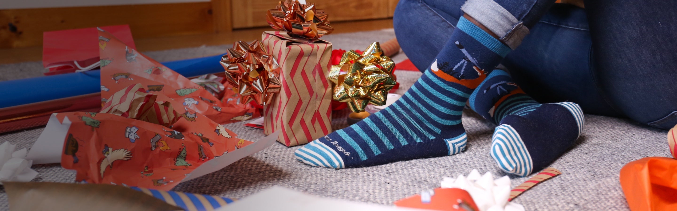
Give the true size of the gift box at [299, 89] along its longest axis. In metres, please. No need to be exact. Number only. 0.16
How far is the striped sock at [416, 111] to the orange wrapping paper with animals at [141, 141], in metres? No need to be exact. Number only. 0.38
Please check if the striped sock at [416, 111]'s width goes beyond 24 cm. No.
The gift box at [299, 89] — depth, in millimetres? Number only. 824
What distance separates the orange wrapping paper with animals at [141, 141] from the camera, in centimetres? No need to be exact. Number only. 72
